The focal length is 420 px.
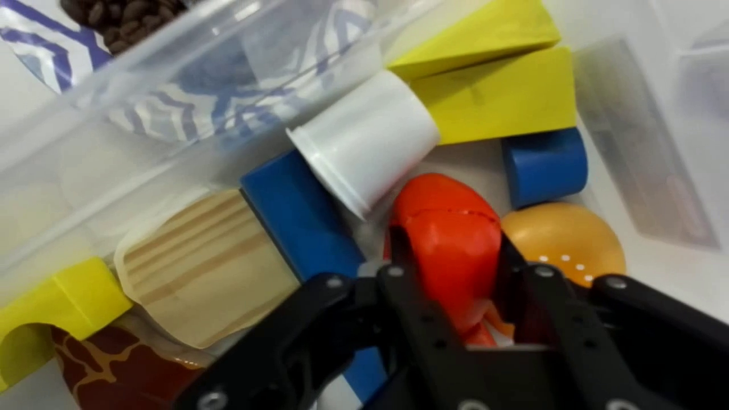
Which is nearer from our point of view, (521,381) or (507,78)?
(521,381)

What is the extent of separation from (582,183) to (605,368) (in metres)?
0.116

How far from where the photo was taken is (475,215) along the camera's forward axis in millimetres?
152

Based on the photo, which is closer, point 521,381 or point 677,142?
point 521,381

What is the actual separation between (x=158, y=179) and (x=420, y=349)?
163mm

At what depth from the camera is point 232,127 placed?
0.158 metres

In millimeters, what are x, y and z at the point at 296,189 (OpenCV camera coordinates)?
(-29, -7, 172)

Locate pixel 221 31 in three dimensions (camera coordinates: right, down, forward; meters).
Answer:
(-0.056, -0.068, 0.162)

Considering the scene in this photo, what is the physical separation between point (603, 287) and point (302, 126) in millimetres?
112

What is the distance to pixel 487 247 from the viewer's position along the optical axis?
145 millimetres

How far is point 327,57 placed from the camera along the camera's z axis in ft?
0.499

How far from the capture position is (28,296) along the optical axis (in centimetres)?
17.8

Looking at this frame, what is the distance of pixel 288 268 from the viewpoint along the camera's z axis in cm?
19.6

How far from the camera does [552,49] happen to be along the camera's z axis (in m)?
0.152

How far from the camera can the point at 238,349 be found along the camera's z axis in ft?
0.303

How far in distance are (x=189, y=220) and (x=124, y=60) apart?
7.1 centimetres

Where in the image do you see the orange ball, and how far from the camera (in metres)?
(445, 218), 0.149 metres

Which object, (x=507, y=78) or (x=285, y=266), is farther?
(x=285, y=266)
